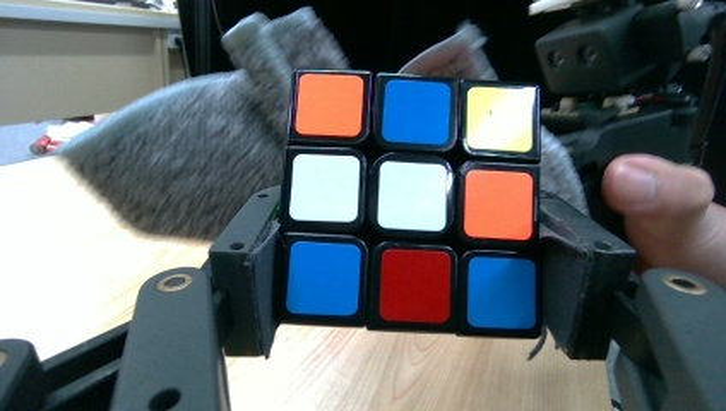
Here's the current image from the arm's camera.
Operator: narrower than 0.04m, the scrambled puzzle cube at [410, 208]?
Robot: No
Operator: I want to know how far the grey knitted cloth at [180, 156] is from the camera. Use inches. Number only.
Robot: 5.2
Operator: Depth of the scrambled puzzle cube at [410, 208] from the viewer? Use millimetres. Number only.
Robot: 84
